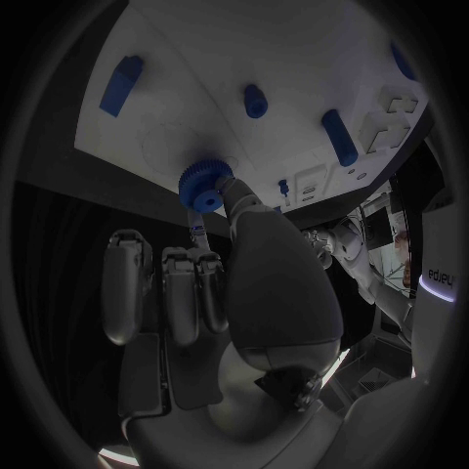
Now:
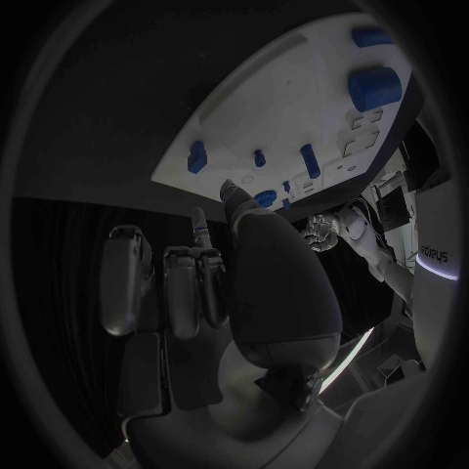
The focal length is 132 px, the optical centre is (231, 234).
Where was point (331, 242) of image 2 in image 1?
[326, 263]
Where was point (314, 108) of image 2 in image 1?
[356, 46]
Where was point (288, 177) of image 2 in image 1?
[288, 172]
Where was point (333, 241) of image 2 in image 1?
[328, 261]
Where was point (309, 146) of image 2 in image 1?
[336, 114]
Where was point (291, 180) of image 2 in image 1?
[291, 178]
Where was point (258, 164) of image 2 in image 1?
[253, 113]
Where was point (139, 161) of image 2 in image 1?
[61, 113]
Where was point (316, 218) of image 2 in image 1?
[310, 233]
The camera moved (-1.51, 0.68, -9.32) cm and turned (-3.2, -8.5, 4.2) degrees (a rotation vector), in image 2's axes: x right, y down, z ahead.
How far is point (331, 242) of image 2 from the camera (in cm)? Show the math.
Match in image 1: (326, 263)
Lens distortion: too large to triangulate
Estimated depth ~ 37.9 cm
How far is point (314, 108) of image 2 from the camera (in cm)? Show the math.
Match in image 1: (356, 46)
Lens distortion: too large to triangulate
Estimated depth ~ 10.0 cm
